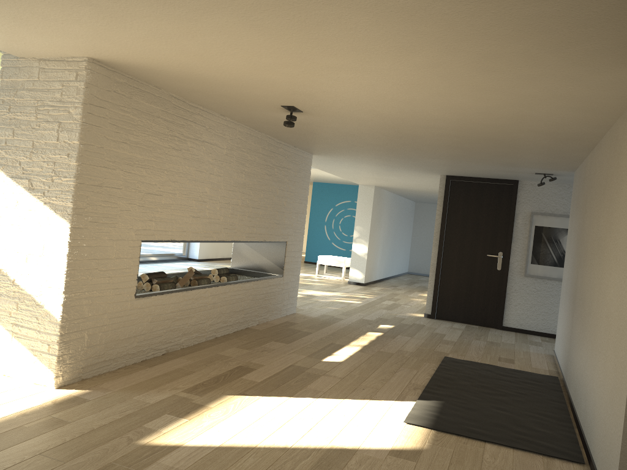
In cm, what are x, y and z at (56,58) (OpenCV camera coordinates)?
(-154, -101, 324)

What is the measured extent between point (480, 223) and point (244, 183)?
11.7 ft

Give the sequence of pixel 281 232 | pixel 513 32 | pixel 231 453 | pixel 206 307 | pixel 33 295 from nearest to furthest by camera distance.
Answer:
pixel 513 32, pixel 231 453, pixel 33 295, pixel 206 307, pixel 281 232

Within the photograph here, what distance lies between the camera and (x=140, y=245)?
12.4 feet

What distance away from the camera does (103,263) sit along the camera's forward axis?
3459mm

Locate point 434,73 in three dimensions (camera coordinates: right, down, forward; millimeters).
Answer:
(612, -784, 2747)

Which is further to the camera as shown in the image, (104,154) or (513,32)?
(104,154)

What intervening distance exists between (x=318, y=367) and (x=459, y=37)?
2.84 meters

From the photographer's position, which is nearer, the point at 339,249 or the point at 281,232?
the point at 281,232

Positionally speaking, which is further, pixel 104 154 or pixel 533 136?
pixel 533 136

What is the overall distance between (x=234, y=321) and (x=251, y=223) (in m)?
0.96

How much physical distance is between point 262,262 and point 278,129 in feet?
6.05

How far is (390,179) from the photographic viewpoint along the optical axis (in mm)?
8846

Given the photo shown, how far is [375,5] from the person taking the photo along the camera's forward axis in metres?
1.99

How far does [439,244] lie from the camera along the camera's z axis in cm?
732

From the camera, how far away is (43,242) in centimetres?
324

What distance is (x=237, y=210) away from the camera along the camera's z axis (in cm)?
504

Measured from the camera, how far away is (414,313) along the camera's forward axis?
7.66 metres

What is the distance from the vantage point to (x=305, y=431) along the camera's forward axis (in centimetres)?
295

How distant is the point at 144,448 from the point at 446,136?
324 centimetres

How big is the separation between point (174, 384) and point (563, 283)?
411 centimetres

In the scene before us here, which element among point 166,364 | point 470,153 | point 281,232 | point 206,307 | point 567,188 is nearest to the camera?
point 166,364

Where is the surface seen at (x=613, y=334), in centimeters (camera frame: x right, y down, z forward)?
(148, 53, 268)
